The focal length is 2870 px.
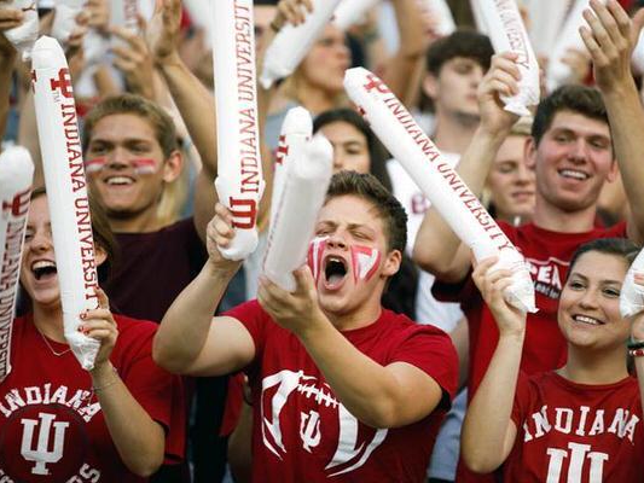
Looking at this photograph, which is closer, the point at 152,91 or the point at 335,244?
the point at 335,244

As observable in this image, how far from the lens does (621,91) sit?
945 cm

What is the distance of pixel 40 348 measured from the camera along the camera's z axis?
9.18 metres

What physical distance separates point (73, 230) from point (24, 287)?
1.42 meters

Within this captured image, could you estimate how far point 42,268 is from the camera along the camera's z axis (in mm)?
9203

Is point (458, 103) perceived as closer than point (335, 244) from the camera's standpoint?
No

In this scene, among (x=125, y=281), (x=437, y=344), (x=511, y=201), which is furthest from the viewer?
(x=511, y=201)

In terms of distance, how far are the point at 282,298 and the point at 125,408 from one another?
1.31 m

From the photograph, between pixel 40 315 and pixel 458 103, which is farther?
pixel 458 103

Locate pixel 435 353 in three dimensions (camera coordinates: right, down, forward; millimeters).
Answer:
(343, 337, 8656)

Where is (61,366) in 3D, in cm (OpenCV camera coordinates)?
(-83, 40, 907)

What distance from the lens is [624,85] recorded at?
30.9ft

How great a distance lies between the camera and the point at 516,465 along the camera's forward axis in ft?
29.1

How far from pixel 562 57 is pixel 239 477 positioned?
462 centimetres

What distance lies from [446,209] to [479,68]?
17.3 feet

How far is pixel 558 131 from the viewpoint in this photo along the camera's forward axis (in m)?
10.8

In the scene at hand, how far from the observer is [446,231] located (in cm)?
985

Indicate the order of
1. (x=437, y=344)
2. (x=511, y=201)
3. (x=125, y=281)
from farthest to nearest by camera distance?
(x=511, y=201) > (x=125, y=281) > (x=437, y=344)

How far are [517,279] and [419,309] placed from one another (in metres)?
3.95

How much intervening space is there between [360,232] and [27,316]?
1.24 metres

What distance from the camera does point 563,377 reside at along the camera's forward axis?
919 centimetres

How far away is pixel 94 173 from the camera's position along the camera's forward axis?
36.8 feet

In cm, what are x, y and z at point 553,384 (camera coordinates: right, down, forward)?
(74, 46, 914)
